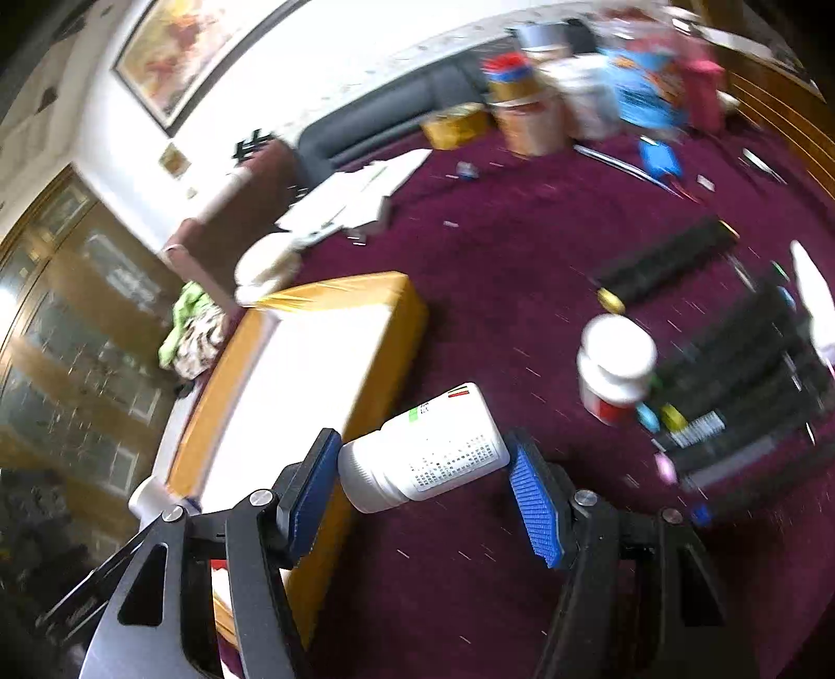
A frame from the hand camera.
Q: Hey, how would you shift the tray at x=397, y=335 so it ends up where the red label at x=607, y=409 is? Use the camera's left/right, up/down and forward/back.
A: Right 11.1 centimeters, down 4.2 centimeters and back 9.3 centimeters
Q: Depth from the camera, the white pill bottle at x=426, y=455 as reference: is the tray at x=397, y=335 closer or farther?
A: Farther
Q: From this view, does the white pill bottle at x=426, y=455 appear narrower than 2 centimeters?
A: Nope
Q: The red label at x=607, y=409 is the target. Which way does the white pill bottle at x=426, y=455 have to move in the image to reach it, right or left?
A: Right
